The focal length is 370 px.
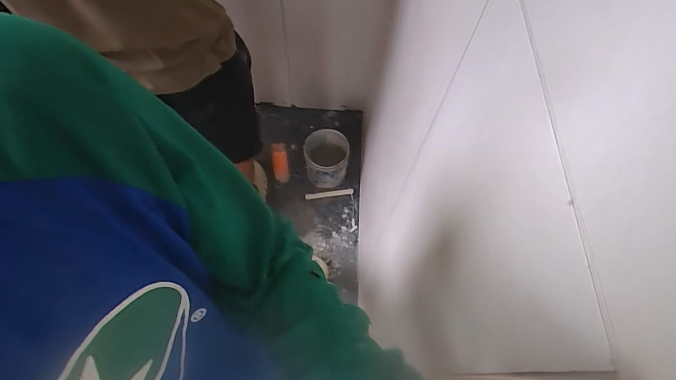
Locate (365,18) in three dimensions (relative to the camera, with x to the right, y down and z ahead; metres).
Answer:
(0.099, -0.616, 1.326)

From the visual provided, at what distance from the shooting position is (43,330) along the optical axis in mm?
162

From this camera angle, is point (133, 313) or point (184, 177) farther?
point (184, 177)

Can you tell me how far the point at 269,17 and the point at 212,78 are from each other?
585 mm

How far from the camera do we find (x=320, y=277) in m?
0.325

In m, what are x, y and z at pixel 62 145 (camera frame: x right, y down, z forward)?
(-0.125, -0.020, 0.167)

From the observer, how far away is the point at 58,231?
0.552 feet

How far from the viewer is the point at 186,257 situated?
0.231 m

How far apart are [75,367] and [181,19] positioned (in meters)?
0.685

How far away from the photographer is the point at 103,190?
0.179m

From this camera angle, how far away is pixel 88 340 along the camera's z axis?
6.99 inches

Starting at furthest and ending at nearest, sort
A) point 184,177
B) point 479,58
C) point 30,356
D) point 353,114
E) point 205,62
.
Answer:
point 353,114
point 205,62
point 479,58
point 184,177
point 30,356

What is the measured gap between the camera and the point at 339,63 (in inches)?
61.12

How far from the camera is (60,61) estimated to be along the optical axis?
0.559 feet

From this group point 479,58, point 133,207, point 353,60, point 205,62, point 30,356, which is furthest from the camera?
point 353,60

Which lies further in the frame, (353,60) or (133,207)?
(353,60)

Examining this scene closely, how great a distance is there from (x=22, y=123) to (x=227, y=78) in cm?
83.8

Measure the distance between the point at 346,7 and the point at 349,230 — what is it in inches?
33.38

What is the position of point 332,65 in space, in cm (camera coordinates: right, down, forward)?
(-2.2, -52.8, 156.6)

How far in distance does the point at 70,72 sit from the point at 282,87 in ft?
5.194

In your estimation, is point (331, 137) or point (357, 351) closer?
point (357, 351)

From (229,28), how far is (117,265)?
779 mm

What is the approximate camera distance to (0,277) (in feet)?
0.498
